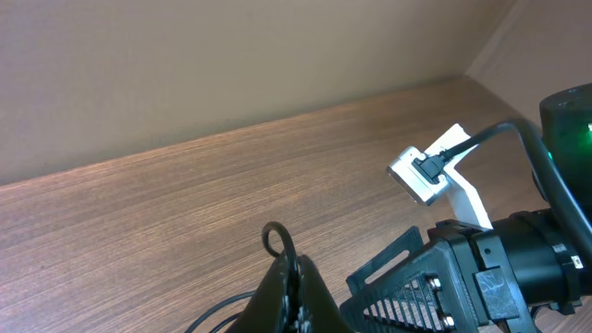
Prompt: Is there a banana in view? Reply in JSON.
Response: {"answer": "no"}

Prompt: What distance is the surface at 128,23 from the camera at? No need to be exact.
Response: 349 mm

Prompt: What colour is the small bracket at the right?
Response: White

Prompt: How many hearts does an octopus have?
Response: An octopus has three hearts.

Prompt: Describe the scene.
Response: A plain brownish surface fills most of the view, with a lighter, greyish-brown area beyond its far edge. Black gripper parts and a black cable come in from the right, next to a small white bracket. Thin black cables or cords curl up at the bottom centre.

